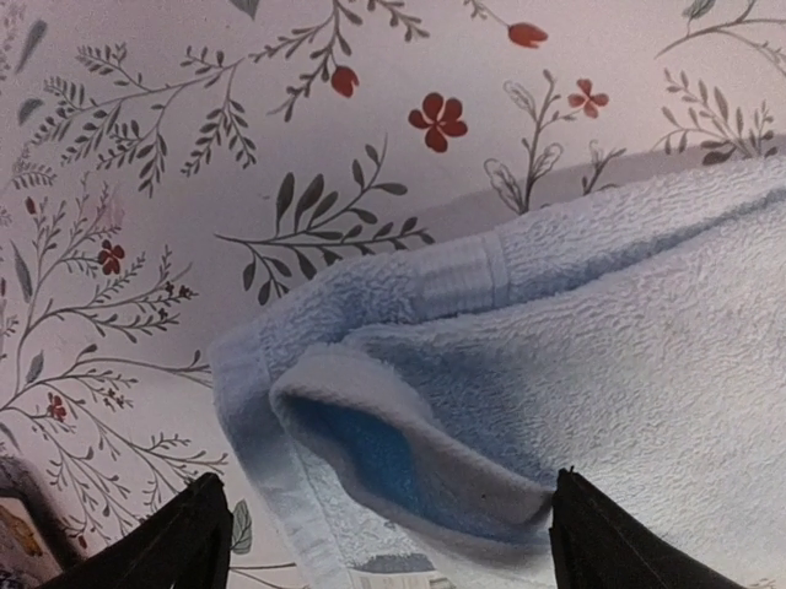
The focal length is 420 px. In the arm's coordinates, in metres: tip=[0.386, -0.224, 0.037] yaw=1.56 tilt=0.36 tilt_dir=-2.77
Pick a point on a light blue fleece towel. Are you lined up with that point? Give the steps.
Light blue fleece towel: at (602, 336)
Spot straight below the gripper: (390, 500)
Gap right in the image: about 0.052 m
Gap up in the image: about 0.040 m
Image right, in the arm's axes = (cos(yaw), sin(yaw)) = (cos(1.56), sin(1.56)) = (0.011, 1.000)
Image up, in the arm's axes = (-sin(yaw), cos(yaw)) = (-1.000, 0.011)
Move = gap right * image right + gap up * image up = 0.052 * (0.011, 1.000) + 0.040 * (-1.000, 0.011) = (-0.039, 0.052) m
New position = tip + move = (0.386, -0.224) + (-0.039, 0.052) = (0.347, -0.172) m
Distance to move = sqrt((-0.039)^2 + 0.052^2) = 0.065 m
Lined up (within 0.02 m)? 0.065 >= 0.02, so no
